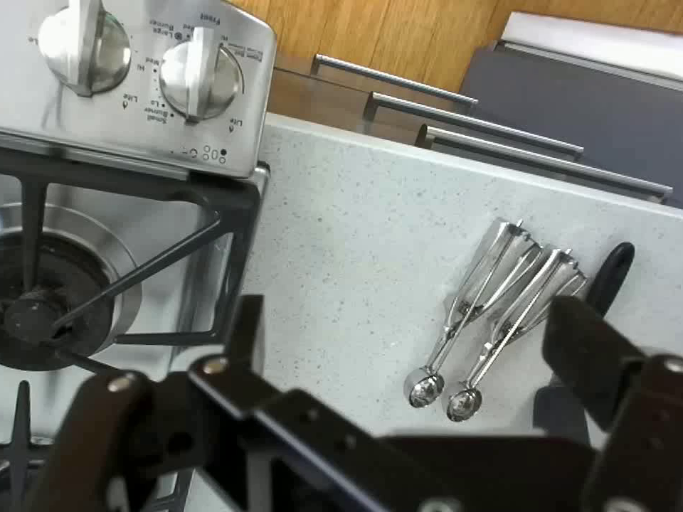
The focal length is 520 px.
Camera distance of pixel (504, 221) in cm? Reply in plain English.
It's about 49.8 centimetres away.
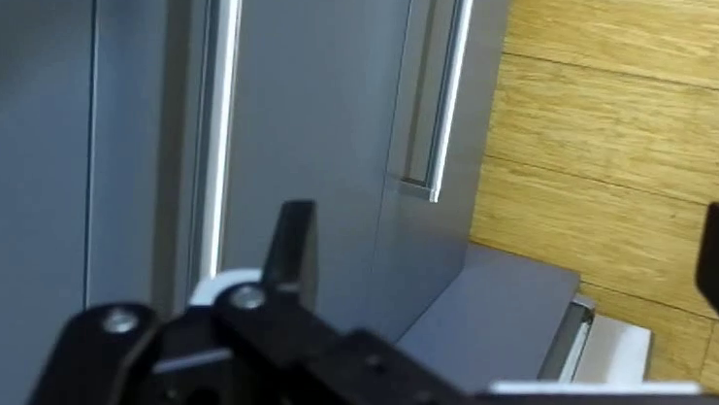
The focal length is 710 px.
Camera distance of pixel (685, 199) in cm? Reply in plain English.
It's about 87.6 centimetres away.
